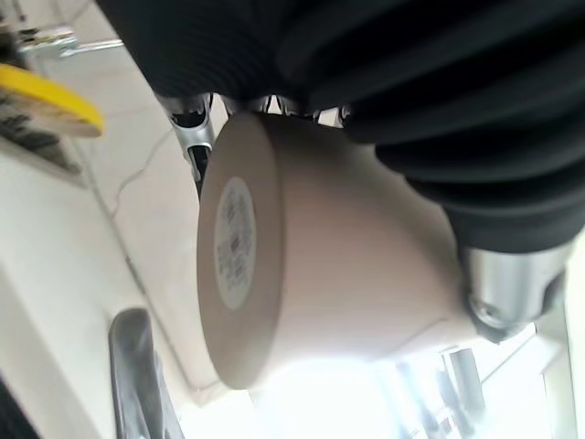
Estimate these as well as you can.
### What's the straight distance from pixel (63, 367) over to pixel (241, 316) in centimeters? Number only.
28.9

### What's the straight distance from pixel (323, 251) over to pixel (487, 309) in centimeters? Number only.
5.5

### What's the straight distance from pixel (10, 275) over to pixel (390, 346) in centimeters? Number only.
31.6

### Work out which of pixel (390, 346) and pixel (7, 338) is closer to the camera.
pixel (390, 346)

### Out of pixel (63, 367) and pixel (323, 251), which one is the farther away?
pixel (63, 367)

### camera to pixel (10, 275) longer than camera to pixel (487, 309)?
yep

